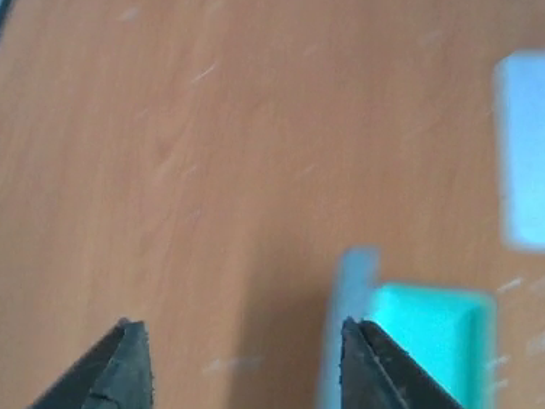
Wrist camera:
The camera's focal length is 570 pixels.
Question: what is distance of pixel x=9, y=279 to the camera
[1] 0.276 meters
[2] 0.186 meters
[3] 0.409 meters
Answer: 3

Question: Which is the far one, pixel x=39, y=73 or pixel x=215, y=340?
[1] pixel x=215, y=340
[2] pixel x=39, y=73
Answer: 2

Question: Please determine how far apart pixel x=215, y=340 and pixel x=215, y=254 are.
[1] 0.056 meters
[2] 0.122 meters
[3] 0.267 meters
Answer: 1

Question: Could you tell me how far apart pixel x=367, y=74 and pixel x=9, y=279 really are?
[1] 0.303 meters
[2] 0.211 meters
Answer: 1

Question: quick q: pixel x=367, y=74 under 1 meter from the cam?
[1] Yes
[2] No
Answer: 1

